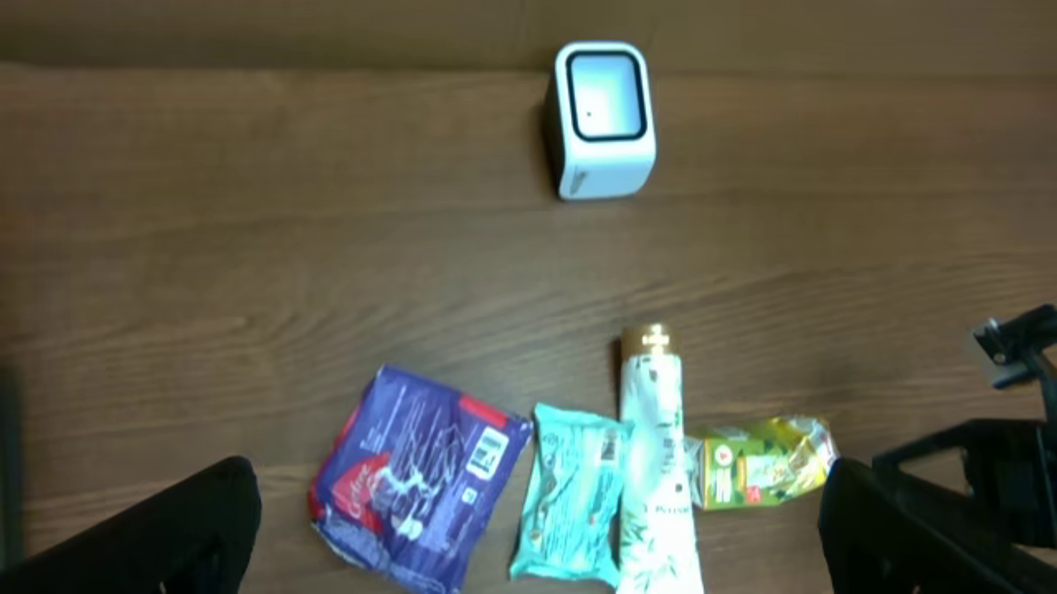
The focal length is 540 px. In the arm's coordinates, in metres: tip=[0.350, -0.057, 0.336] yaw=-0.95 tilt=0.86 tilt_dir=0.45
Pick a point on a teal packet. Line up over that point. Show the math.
Teal packet: at (582, 439)
Going straight down, the gripper lands at: (444, 508)
Offset right in the image ≈ 0.105 m
Offset up in the image ≈ 0.053 m
Image right, in the arm's axes = (cos(yaw), sin(yaw)) = (cos(-0.95), sin(-0.95)) = (0.582, -0.813)
Image up, in the arm's axes = (-sin(yaw), cos(yaw)) = (0.813, 0.582)
Move = offset right × image right + offset up × image up = 0.105 × (0.582, -0.813) + 0.053 × (0.813, 0.582) = (0.104, -0.055) m
Goal = tip + move = (0.350, -0.057) + (0.104, -0.055) = (0.454, -0.112) m
Distance to move = √(0.104² + (-0.055)²) = 0.118 m
Already lined up (within 0.02 m)? 0.118 ≥ 0.02, so no
